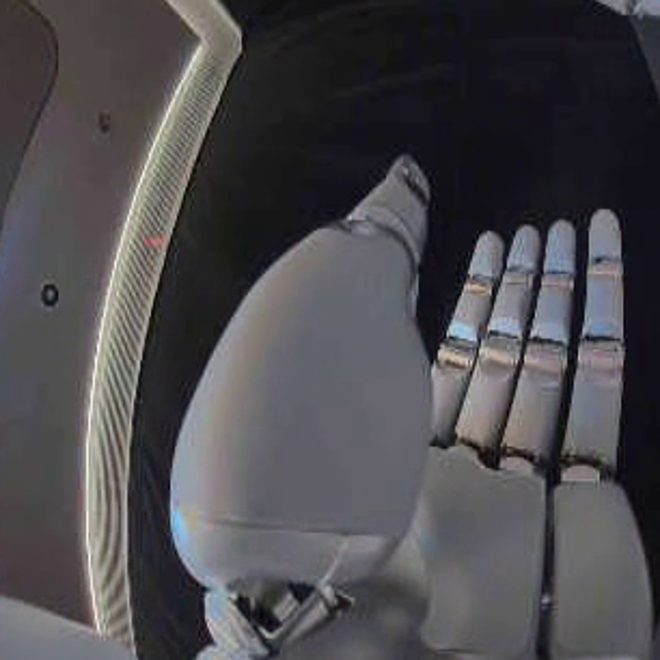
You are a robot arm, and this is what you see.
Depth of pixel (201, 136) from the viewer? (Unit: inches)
It's about 57.2 in away.

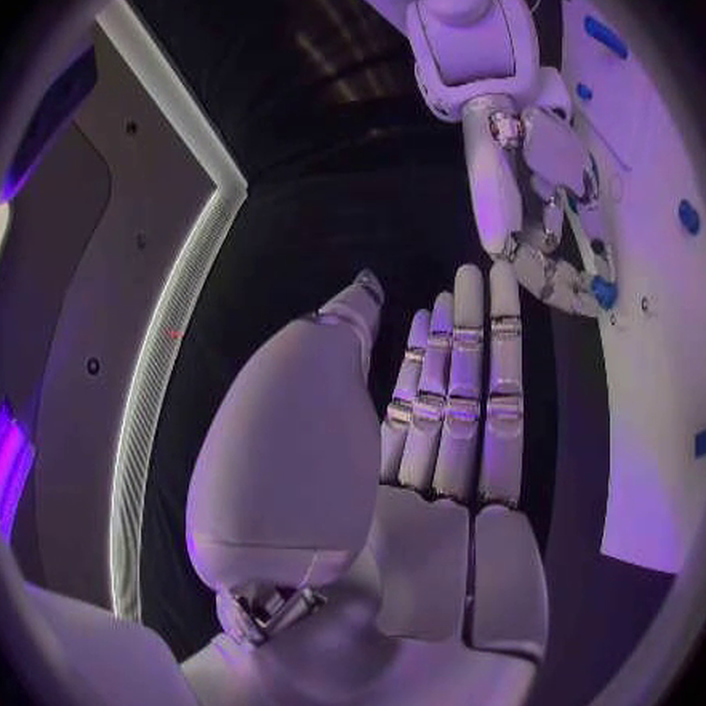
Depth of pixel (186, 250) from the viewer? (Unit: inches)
It's about 49.1 in away.

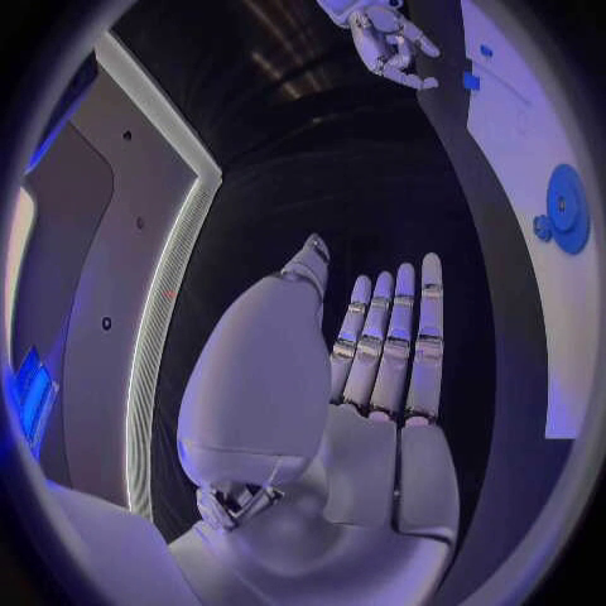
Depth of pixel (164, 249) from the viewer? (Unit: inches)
It's about 48.6 in away.

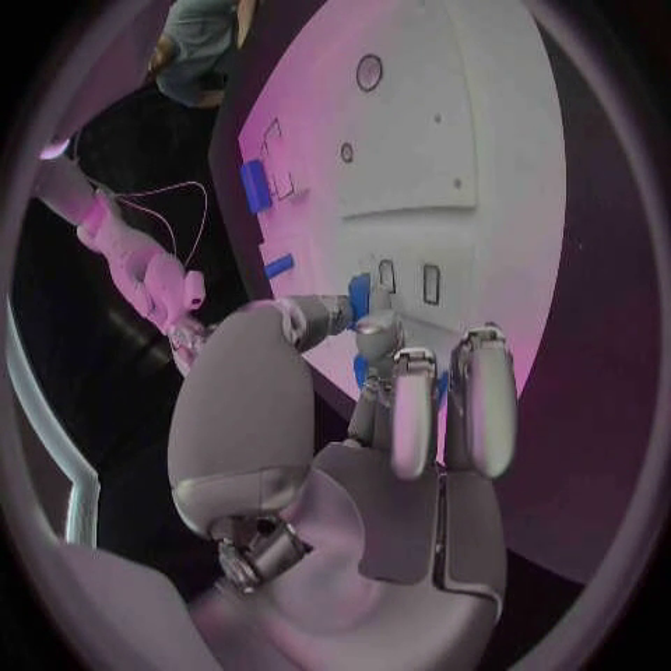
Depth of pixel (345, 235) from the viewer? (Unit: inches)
It's about 6.5 in away.

